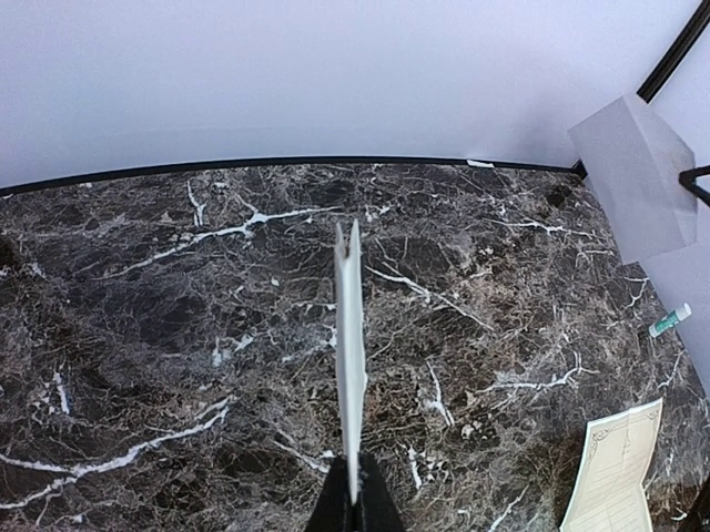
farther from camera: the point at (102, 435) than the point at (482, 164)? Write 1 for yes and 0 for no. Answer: 0
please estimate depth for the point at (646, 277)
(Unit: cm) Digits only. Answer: 63.1
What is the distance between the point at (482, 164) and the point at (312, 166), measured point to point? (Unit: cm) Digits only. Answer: 32.4
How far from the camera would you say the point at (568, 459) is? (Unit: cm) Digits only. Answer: 35.3
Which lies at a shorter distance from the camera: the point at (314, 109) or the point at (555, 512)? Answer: point at (555, 512)
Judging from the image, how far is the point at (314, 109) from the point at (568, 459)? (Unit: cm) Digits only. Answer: 53.2
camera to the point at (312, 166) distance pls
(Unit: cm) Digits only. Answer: 49.0
